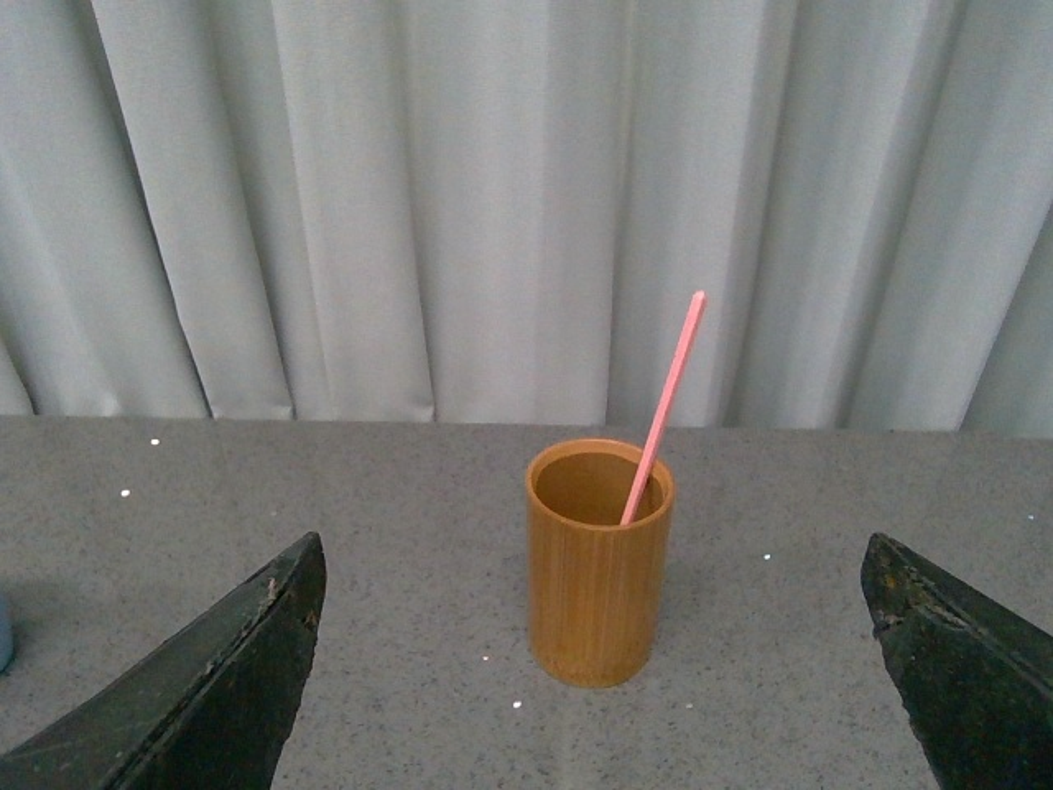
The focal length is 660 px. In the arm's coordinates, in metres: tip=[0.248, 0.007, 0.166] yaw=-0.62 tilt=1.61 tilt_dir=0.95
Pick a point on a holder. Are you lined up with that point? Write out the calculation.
Holder: at (598, 578)
Where the gripper would land if lowered straight down: below the picture
Offset right in the picture ≈ 0.024 m
Offset up in the picture ≈ 0.187 m
Picture right, in the arm's axes = (cos(yaw), sin(yaw)) = (cos(-0.62), sin(-0.62)) = (0.814, -0.581)
Picture up, in the arm's axes = (-sin(yaw), cos(yaw)) = (0.581, 0.814)
Move = offset right × picture right + offset up × picture up = 0.024 × (0.814, -0.581) + 0.187 × (0.581, 0.814) = (0.128, 0.138) m
Target = tip + move = (0.248, 0.007) + (0.128, 0.138) = (0.376, 0.145) m
Length of the move = √(0.128² + 0.138²) = 0.188 m
Lined up (within 0.02 m)? 0.188 ≥ 0.02, so no
